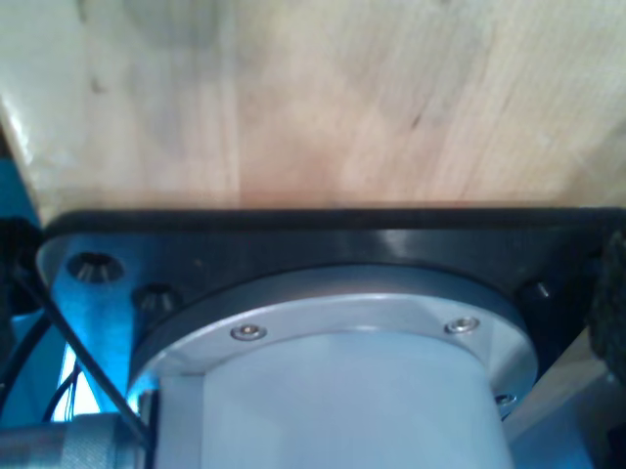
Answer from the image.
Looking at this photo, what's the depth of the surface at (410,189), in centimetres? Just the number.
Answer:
12.8
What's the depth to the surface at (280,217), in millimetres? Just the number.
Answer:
129
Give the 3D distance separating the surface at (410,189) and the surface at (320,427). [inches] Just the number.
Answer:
2.2
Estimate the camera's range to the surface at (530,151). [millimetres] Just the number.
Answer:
122
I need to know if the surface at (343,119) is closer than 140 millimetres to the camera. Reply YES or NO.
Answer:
YES
